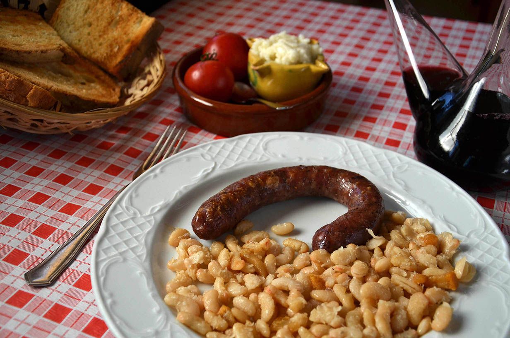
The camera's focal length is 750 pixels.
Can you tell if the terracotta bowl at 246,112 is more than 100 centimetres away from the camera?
Nope.

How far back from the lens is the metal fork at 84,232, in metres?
~0.533 metres.

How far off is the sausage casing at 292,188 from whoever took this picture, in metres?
~0.555 metres.

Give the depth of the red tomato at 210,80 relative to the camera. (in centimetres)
~64.3 centimetres.

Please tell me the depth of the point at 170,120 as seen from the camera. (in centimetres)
~67.4 centimetres.

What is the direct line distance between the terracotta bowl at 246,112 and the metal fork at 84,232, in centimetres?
~17.3 centimetres.

